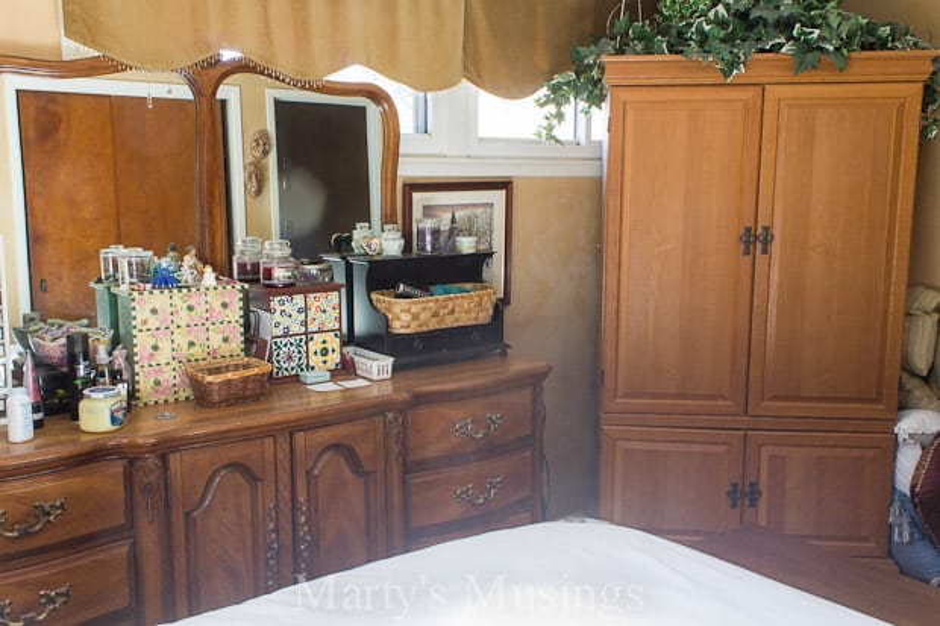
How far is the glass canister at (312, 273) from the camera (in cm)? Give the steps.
Edge pixels: (296, 274), (333, 272)
Physical span ≈ 10.8 cm
Span in the image = √((333 - 296)² + (274 - 272)²) = 37 px
Focal length ≈ 870 px
Depth = focal length × physical span / span in the image = 870 × 10.8 / 37 = 253.9 cm
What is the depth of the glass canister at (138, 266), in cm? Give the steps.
Edge pixels: (135, 247), (135, 283)
Physical span ≈ 9.6 cm
Span in the image = 283 - 247 = 36 px
Depth = focal length × physical span / span in the image = 870 × 9.6 / 36 = 232.0 cm
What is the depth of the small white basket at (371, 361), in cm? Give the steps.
Edge pixels: (342, 353), (393, 368)
Physical span ≈ 15.3 cm
Span in the image = √((393 - 342)² + (368 - 353)²) = 53 px
Depth = focal length × physical span / span in the image = 870 × 15.3 / 53 = 251.2 cm
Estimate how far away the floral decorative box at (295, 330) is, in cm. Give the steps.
Edge pixels: (250, 330), (344, 330)
Physical span ≈ 27.0 cm
Span in the image = 344 - 250 = 94 px
Depth = focal length × physical span / span in the image = 870 × 27.0 / 94 = 249.9 cm
